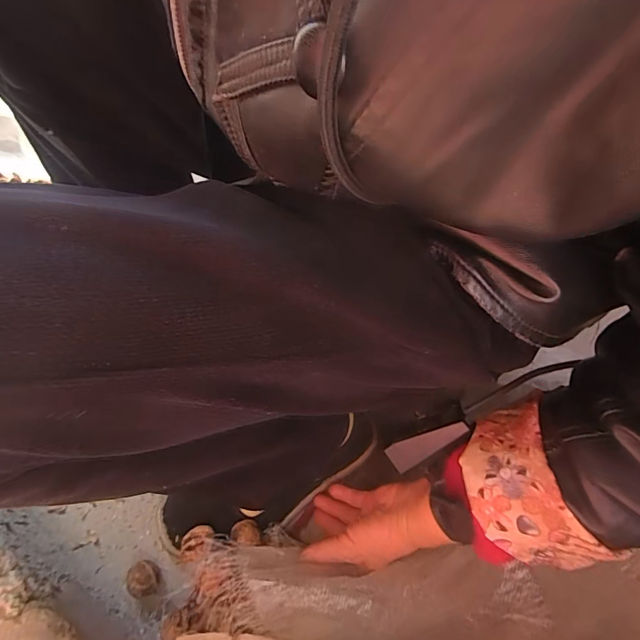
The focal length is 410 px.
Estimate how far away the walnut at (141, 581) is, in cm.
37.9
